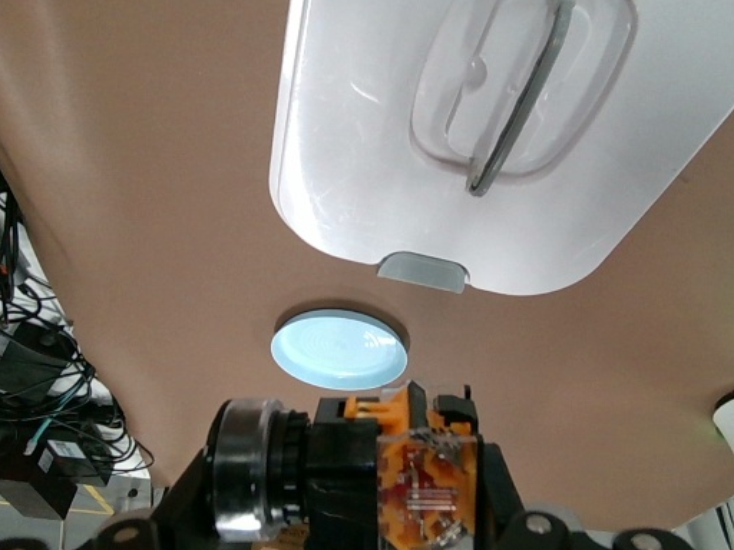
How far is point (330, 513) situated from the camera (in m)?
0.132

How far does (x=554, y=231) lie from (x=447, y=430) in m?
0.254

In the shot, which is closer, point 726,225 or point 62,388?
point 726,225

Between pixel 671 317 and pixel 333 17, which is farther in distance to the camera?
pixel 671 317

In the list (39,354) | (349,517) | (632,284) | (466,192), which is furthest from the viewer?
(39,354)

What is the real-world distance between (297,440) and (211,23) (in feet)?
1.291

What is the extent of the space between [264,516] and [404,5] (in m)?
0.228

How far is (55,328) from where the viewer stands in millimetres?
832

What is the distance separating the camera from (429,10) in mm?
260

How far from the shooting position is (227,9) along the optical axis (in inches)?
16.65

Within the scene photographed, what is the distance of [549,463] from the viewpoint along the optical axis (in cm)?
101.9

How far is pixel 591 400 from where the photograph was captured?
82.8 cm

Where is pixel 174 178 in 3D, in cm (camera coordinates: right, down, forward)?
(-19.4, -9.8, 56.2)

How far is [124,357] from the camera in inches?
33.51

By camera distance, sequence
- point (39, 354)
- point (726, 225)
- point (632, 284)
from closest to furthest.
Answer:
point (726, 225) < point (632, 284) < point (39, 354)

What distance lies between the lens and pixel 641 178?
0.324 metres

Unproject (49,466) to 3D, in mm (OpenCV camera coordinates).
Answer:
(-626, 377, 1113)

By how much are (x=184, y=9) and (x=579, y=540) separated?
0.448 m

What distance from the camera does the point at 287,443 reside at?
0.455ft

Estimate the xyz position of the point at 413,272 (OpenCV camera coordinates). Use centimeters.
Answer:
(3.4, -0.2, 39.9)

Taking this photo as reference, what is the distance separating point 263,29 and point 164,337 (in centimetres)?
50.4

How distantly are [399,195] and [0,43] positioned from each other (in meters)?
0.371

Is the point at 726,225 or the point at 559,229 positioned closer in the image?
the point at 559,229
